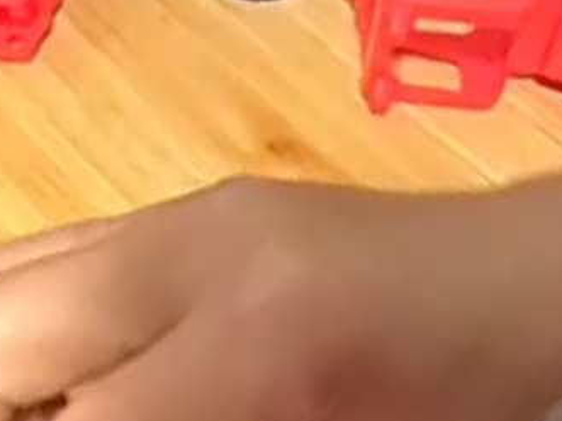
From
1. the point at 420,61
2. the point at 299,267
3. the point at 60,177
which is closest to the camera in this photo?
the point at 299,267

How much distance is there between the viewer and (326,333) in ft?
0.641

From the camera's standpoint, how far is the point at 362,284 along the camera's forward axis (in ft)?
0.660

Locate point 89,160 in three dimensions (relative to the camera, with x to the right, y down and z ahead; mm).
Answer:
(-77, -20, 514)

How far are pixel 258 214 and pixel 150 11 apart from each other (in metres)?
0.380

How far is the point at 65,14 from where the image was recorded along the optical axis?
1.864 feet

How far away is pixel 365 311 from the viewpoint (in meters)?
0.200

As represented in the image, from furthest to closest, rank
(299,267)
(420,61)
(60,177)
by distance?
(420,61)
(60,177)
(299,267)

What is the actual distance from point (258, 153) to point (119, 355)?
0.315m

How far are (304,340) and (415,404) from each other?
1.16 inches

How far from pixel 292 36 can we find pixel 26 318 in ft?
1.249

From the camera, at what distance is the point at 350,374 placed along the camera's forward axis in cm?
20.2

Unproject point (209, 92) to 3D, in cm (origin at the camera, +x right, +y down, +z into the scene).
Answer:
(-3.0, -5.0, 54.4)

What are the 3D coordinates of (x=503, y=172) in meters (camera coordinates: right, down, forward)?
(0.090, -0.015, 0.524)

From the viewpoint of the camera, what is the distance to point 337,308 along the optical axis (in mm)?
197

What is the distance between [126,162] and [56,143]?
0.098 ft

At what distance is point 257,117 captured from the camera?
536 millimetres

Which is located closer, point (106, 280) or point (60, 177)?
point (106, 280)

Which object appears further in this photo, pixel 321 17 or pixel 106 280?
pixel 321 17

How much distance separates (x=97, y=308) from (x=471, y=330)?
6.3 centimetres

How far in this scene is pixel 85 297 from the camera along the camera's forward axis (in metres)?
0.208

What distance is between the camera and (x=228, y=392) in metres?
0.194
